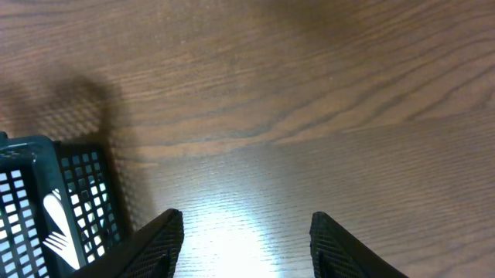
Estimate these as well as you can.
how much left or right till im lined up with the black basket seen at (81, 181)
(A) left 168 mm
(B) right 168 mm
(A)
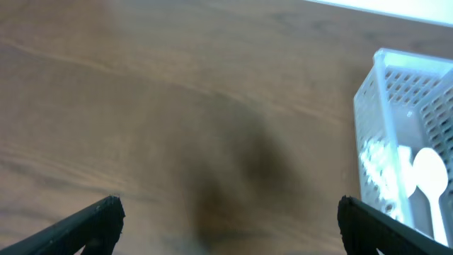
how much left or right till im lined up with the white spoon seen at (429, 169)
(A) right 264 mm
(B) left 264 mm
(A)
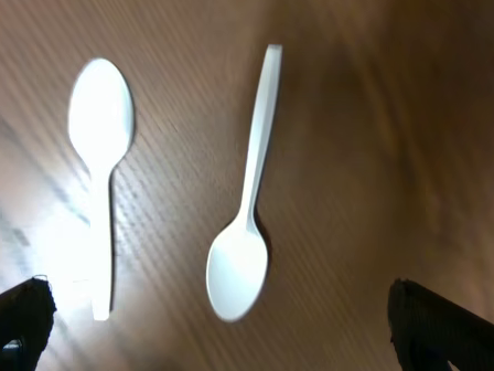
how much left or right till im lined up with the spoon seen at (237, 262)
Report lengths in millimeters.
Right 14 mm.
